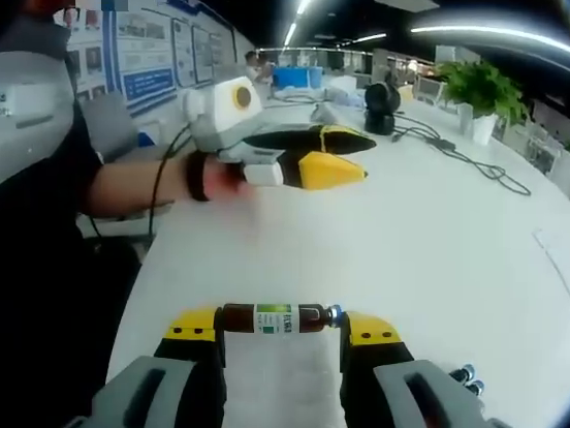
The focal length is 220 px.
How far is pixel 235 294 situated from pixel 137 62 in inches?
94.59

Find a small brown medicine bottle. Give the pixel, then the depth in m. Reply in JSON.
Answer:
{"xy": [276, 316], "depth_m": 0.106}

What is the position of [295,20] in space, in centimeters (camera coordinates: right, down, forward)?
(26.2, -513.8, 411.9)

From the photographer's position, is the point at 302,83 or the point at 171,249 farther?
the point at 302,83

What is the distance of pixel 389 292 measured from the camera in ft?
0.557

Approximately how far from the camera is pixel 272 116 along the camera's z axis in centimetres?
65.2

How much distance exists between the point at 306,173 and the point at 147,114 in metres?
2.324

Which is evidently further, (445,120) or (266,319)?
(445,120)

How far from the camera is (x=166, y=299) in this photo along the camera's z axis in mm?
169

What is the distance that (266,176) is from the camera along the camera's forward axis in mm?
197

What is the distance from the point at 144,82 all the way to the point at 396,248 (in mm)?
2472

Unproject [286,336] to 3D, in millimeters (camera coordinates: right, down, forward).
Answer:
(1, 92, 146)

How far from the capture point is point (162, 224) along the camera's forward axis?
0.832ft

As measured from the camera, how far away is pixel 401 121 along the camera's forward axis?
0.626 meters

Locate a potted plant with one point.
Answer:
(478, 87)

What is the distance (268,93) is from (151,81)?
5.474 feet

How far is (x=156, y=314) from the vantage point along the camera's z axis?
15.5 centimetres

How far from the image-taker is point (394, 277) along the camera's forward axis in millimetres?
181

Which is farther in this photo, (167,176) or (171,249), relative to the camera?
(167,176)
